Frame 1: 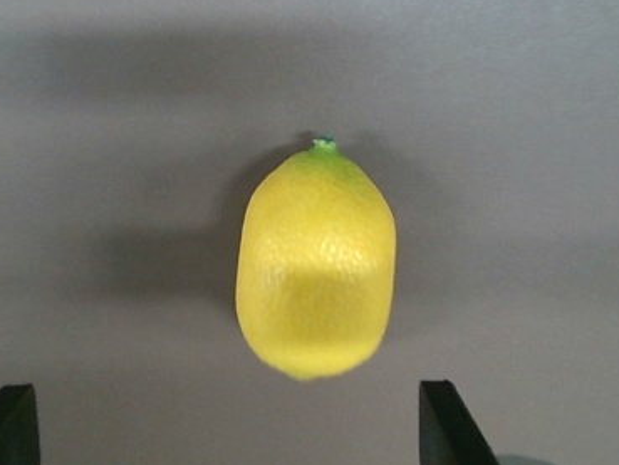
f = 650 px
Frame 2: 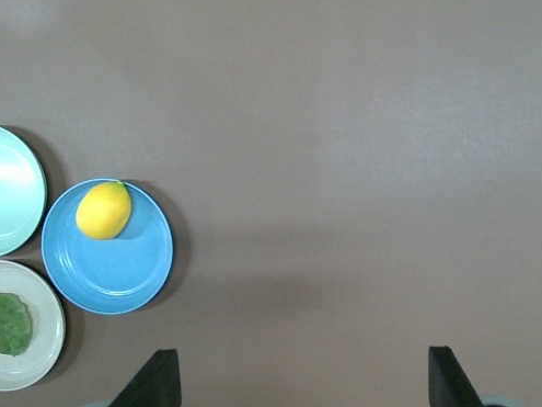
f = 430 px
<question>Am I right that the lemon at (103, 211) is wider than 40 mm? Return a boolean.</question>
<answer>True</answer>
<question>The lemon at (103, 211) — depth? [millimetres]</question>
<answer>574 mm</answer>
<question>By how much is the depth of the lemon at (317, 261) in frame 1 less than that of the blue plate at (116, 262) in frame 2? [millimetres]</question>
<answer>396 mm</answer>
